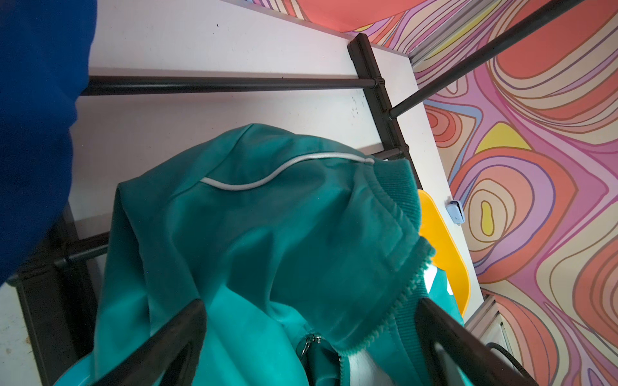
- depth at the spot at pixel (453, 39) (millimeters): 635
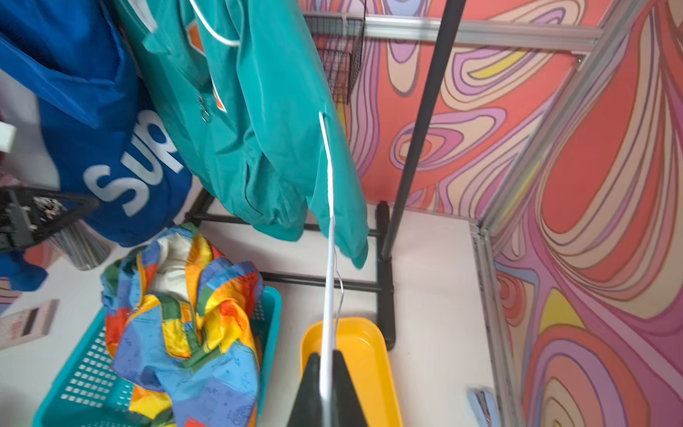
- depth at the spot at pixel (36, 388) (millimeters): 477
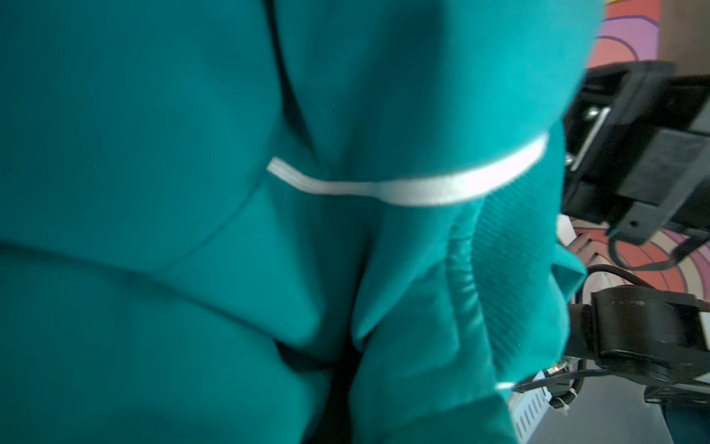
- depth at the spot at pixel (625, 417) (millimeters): 424
